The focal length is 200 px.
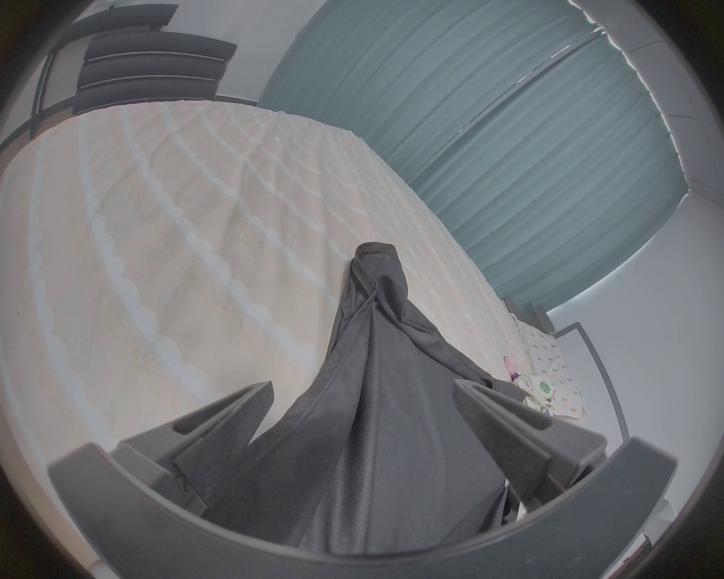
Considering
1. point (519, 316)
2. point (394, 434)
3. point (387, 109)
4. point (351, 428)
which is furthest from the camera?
point (519, 316)

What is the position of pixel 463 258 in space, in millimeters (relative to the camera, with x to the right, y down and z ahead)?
(530, -164, 938)

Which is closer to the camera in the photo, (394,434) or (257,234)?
(394,434)

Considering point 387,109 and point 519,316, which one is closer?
point 387,109

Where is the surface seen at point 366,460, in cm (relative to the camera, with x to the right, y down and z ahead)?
(0.5, 15.3, 14.1)

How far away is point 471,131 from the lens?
97.5 centimetres

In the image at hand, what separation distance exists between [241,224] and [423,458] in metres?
0.34

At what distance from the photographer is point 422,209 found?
888 millimetres

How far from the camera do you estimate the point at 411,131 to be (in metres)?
1.12

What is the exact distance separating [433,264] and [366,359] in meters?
0.42

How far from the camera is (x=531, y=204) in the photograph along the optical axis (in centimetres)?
105.4

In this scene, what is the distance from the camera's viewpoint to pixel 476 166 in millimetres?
1091

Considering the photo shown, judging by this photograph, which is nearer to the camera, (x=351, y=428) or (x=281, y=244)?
(x=351, y=428)

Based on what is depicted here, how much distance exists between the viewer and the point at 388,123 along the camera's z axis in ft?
3.75

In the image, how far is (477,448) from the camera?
9.50 inches

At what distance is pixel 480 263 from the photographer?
143.6 cm

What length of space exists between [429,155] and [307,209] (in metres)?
1.34

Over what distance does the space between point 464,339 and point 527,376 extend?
33.9 centimetres

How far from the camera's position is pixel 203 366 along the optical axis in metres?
0.11

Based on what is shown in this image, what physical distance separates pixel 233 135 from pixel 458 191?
1.41 metres

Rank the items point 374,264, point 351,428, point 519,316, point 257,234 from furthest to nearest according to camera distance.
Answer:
point 519,316 > point 374,264 > point 257,234 > point 351,428

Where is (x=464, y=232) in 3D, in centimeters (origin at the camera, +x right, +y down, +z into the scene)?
(79.4, -44.2, 136.3)

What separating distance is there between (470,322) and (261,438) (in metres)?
0.55
